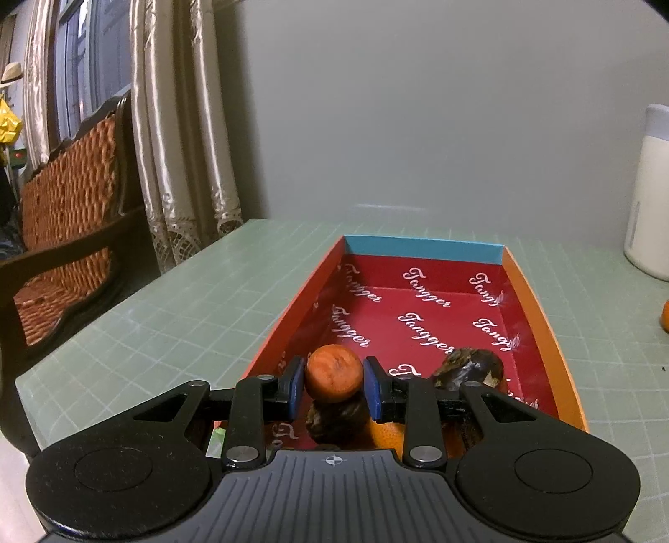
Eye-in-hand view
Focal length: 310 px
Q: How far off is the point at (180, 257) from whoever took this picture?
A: 0.601 meters
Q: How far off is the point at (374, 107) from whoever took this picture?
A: 0.485 meters
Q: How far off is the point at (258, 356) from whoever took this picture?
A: 0.163 meters
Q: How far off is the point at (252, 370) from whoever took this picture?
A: 0.156 meters
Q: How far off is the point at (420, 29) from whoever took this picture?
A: 0.380 meters
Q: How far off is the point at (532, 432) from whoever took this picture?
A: 0.060 meters
